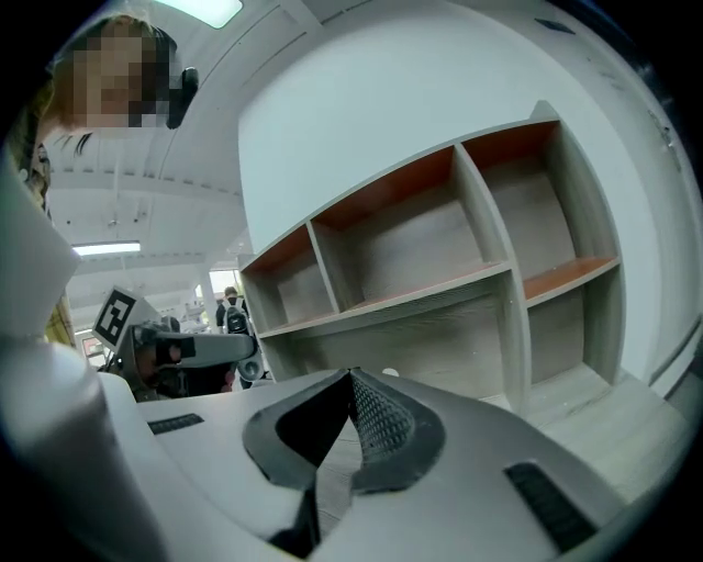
Question: quick check: the spot at (305, 133) or the spot at (457, 251) closer to cam? Reply in plain English.
Answer: Should be the spot at (457, 251).

Question: Give me the range from the camera to the spot at (432, 203). I need it in cm. Reply in plain English.
Answer: 33.9 cm.

Question: Distance from camera to the spot at (358, 400): does it exceed 5 cm? Answer yes or no.
Answer: yes

Question: the depth at the spot at (288, 210) (cm)? Reply in plain English.
Answer: It's roughly 51.0 cm from the lens.

Question: the spot at (359, 400) further than 20 cm from cam
Answer yes or no.
Answer: no

